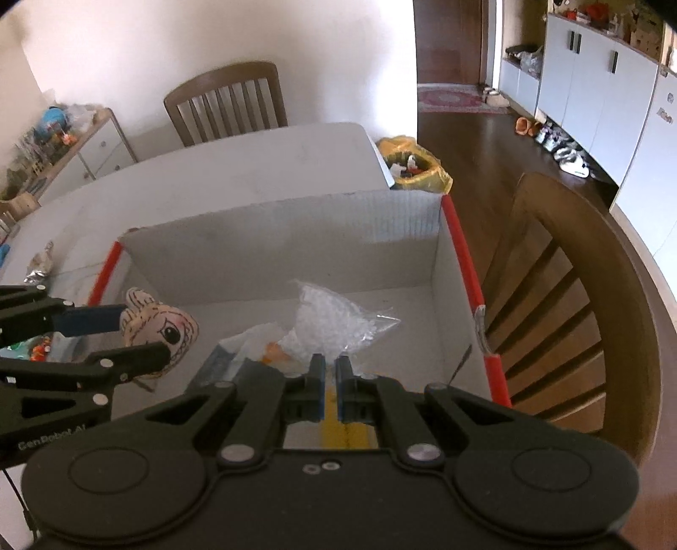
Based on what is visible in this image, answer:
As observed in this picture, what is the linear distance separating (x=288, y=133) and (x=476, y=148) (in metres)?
1.692

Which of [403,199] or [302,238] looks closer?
[403,199]

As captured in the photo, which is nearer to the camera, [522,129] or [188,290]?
[188,290]

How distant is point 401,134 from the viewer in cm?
123.3

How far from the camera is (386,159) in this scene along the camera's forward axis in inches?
47.85

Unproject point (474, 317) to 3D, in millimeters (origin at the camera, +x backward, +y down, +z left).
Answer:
(-156, 15, -76)

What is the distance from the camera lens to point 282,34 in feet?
2.801

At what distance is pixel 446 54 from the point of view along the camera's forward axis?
2069 mm

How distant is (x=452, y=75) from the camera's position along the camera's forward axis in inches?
88.08

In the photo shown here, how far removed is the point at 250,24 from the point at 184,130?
0.490m

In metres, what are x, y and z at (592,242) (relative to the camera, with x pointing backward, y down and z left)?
(-0.277, -0.056, -0.308)

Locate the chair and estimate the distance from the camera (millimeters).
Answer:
(224, 102), 1011 millimeters

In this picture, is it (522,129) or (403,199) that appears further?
(522,129)

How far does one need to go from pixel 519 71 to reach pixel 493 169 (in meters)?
1.164

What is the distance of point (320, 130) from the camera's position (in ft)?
1.644

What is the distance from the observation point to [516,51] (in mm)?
1712

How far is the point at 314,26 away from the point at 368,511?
4.146 feet

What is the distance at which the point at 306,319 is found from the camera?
164 mm
